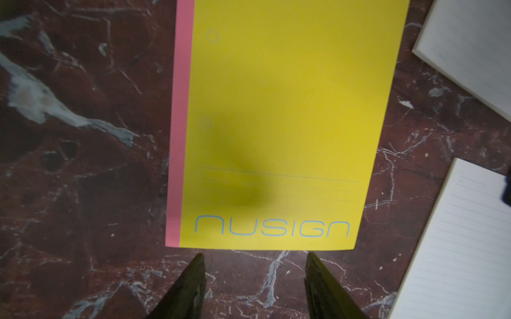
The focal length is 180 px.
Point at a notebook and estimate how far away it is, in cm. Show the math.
Position in the image: (283, 79)
Endpoints: (171, 118), (381, 127)
Apparent span = √((381 - 171)² + (127 - 118)²) = 210 px
True span ≈ 15.4 cm
Distance from the camera = focal length × true span / apparent span = 180 × 15.4 / 210 = 13.2 cm
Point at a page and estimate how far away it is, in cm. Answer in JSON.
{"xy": [464, 42], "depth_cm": 13.8}
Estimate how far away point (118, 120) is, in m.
0.11
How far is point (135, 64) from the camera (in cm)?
10.6
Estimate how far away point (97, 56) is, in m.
0.10
